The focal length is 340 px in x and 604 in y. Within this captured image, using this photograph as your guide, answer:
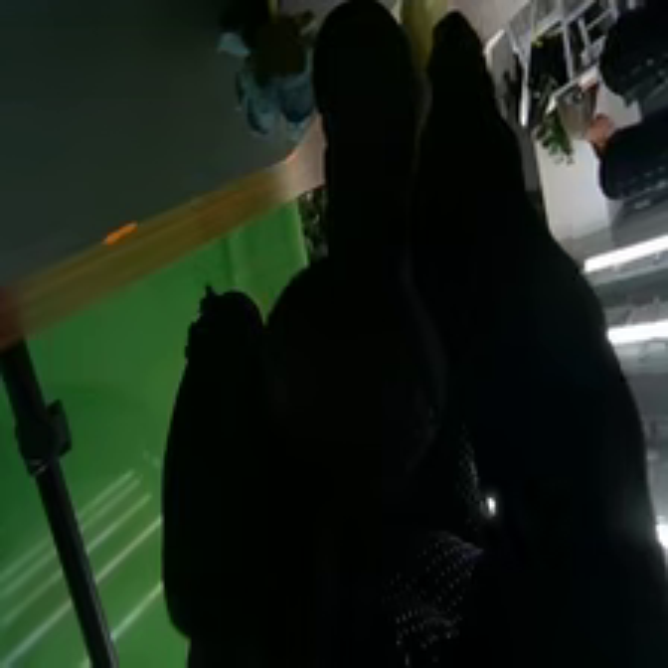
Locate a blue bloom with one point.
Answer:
(275, 96)

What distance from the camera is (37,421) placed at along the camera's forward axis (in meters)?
0.323

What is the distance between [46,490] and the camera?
12.85 inches

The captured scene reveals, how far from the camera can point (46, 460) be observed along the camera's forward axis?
325 mm

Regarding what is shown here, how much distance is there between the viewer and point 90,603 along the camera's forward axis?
33.8cm

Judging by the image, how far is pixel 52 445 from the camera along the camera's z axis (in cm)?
32.8

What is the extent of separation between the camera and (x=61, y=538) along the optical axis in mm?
331

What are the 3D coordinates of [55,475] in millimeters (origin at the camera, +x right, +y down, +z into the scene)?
(-280, 80, 331)

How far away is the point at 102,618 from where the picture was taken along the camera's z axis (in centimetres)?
34.6

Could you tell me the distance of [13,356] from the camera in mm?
314
